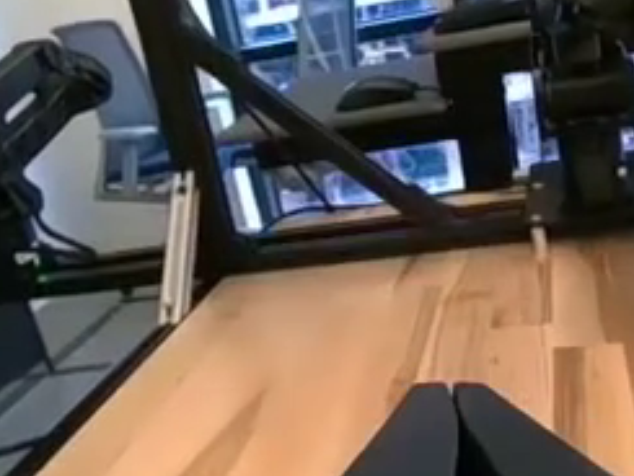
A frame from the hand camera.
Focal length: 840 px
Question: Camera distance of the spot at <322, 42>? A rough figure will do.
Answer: 326 centimeters

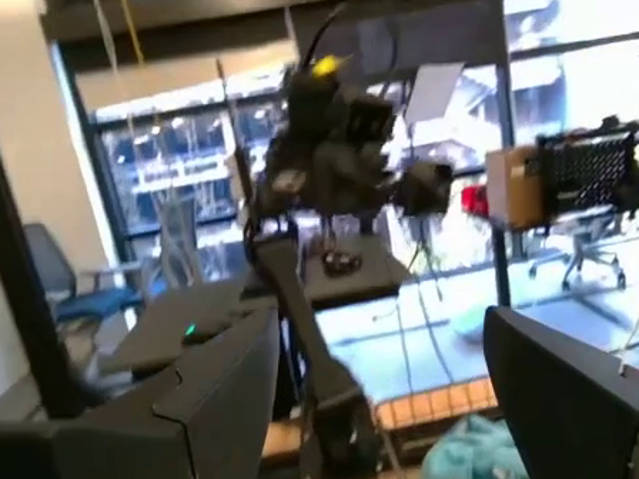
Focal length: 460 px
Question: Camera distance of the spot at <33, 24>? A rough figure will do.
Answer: 330 centimeters

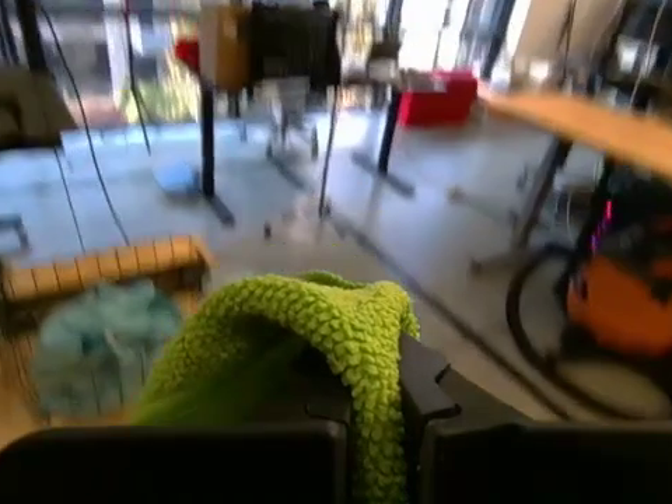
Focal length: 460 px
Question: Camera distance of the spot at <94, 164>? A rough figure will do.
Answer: 308 centimeters

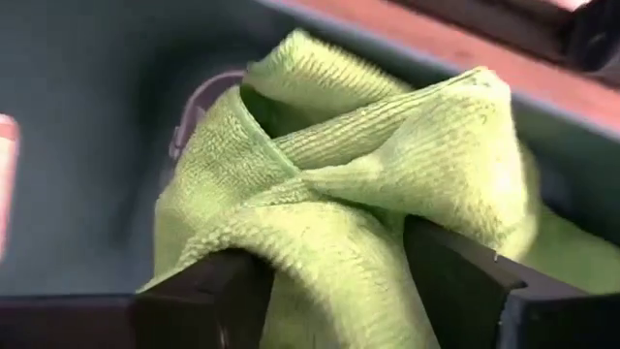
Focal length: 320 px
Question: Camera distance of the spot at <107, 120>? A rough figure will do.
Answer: 13 centimeters

